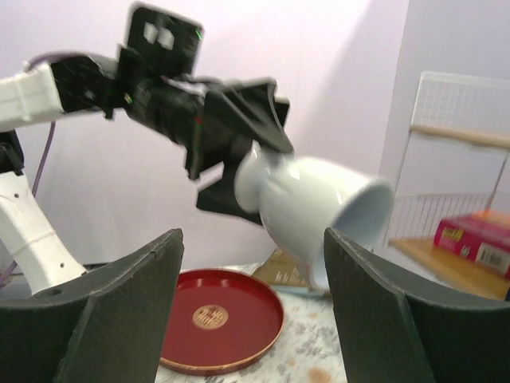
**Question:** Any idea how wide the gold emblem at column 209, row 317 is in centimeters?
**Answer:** 7

